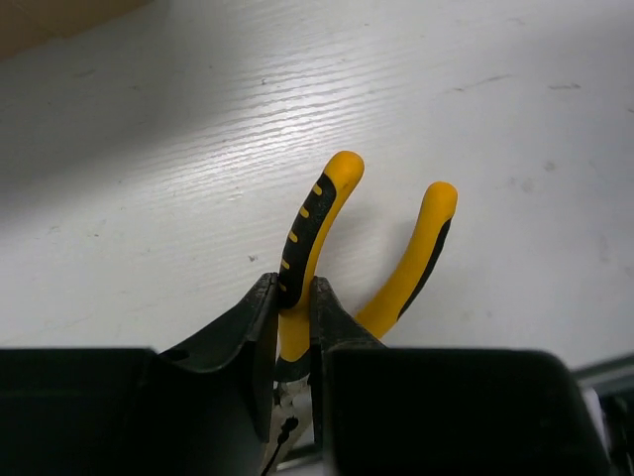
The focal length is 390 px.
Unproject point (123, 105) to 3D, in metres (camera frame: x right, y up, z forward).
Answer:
(-0.090, 0.066, 0.187)

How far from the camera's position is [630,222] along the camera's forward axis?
0.199 metres

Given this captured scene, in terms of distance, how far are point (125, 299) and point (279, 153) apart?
0.106 metres

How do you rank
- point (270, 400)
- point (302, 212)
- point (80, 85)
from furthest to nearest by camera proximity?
point (80, 85), point (302, 212), point (270, 400)

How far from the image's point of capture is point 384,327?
0.155 meters

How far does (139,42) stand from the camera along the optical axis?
0.185 m

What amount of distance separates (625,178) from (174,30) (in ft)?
0.780

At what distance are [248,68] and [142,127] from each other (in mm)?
59

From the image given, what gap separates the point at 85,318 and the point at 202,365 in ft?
0.516

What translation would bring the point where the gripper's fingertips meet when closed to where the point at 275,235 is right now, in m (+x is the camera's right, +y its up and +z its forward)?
(-0.011, 0.020, 0.044)

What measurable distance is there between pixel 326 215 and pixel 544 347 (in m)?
0.152

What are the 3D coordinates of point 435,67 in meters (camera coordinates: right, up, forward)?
(0.062, 0.086, 0.191)

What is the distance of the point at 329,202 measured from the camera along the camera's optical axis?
129 millimetres

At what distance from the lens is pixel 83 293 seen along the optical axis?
19.2 cm

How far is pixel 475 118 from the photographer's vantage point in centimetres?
19.3

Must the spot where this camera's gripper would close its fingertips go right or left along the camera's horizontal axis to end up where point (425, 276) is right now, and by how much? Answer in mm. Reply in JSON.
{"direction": "right", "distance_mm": 50}

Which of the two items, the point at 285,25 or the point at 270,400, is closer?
the point at 270,400

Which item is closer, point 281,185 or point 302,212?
point 302,212

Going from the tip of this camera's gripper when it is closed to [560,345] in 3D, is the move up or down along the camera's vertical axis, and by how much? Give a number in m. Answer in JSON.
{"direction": "down", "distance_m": 0.038}

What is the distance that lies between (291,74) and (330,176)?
0.084m

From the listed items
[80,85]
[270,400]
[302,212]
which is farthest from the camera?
[80,85]

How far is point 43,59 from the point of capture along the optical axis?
0.184 metres

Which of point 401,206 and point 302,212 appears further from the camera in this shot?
point 401,206

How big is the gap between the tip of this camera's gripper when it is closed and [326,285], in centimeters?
1.9

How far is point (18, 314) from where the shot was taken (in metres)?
0.192

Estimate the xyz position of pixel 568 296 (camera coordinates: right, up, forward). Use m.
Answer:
(0.134, -0.028, 0.200)

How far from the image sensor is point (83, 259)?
19.1 centimetres
